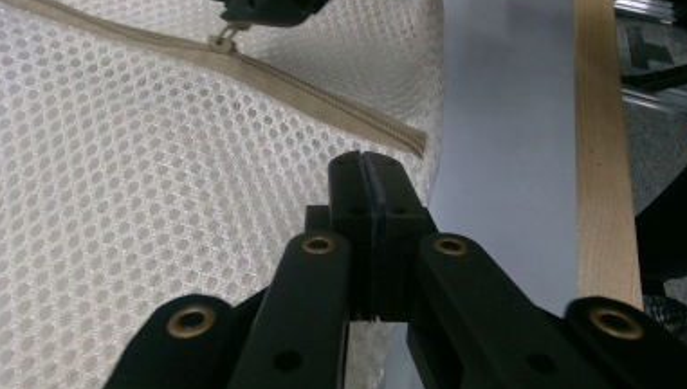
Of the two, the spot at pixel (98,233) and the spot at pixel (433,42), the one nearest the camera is the spot at pixel (98,233).
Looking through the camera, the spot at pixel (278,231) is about ninety-four millimetres away.
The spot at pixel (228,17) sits one hundred ten millimetres from the camera.
